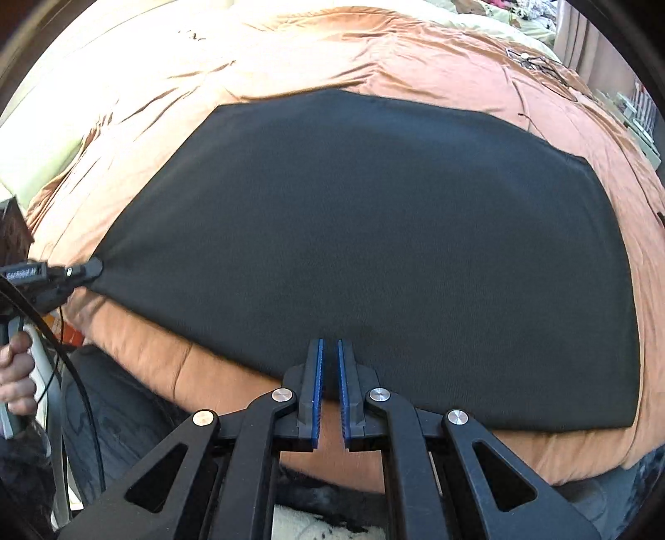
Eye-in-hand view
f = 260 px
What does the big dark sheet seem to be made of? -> It seems to be made of fabric.
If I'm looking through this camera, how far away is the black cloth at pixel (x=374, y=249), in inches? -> 6.3 inches
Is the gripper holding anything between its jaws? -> No, the jaws at the bottom look empty.
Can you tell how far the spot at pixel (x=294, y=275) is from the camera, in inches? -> 6.2 inches
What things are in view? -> A black cloth, an orange bed cover, a gripper in front, another hand-held device at the left, part of a hand, and some cables are in view.
